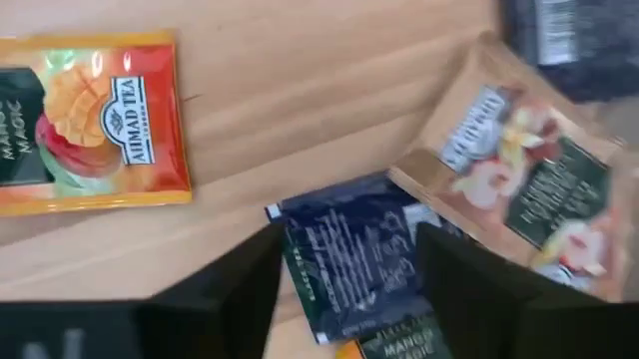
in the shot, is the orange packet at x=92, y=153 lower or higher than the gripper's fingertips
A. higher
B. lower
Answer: A.
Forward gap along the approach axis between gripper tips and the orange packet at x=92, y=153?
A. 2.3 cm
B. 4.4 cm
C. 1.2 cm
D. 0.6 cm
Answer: A.
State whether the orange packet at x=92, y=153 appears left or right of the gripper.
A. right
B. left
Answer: B.
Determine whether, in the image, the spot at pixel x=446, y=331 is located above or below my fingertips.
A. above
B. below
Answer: B.
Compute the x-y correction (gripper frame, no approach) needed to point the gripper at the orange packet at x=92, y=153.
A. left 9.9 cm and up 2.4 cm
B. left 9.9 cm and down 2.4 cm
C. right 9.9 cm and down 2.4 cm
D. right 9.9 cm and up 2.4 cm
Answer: A.
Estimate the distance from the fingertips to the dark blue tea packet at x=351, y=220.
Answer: 1.8 cm
